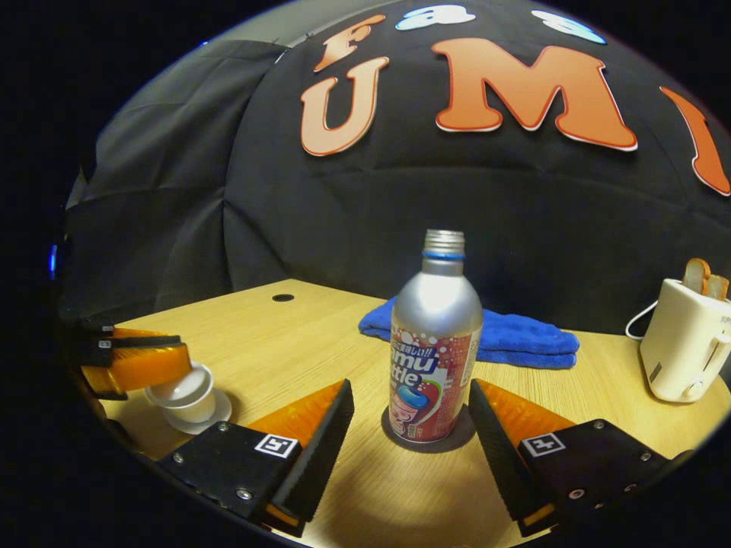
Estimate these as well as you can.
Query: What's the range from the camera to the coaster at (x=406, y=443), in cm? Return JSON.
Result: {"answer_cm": 15.2}
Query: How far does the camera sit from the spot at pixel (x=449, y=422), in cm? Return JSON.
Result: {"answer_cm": 14.4}
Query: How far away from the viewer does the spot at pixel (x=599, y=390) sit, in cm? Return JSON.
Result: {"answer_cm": 14.9}
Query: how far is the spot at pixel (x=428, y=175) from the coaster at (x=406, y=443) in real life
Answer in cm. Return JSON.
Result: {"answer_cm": 41.0}
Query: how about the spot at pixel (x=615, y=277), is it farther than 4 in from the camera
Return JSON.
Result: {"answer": true}
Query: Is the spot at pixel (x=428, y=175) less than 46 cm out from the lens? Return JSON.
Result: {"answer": true}
